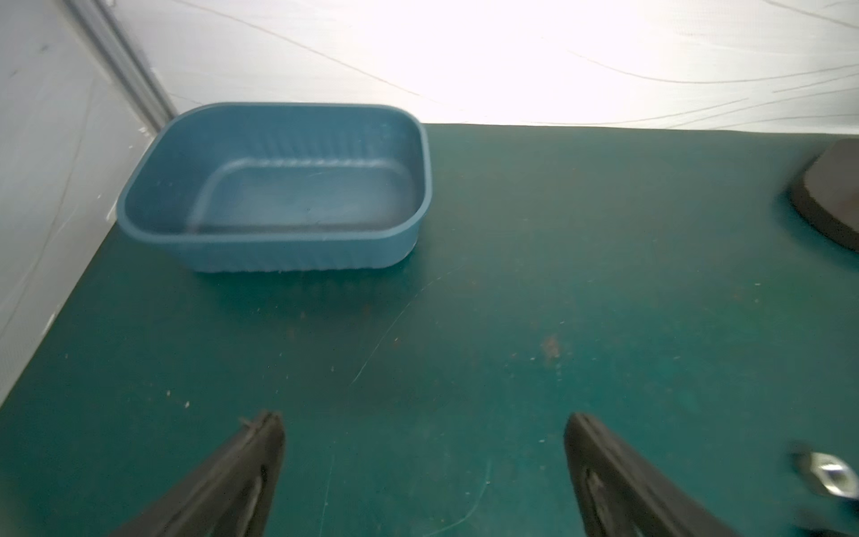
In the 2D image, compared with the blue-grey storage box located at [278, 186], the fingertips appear lower.
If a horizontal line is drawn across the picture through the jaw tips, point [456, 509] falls below it.
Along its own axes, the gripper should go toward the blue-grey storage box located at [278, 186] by 6 in left and 0 in up.
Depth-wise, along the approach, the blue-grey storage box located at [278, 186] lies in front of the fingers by 10 in.
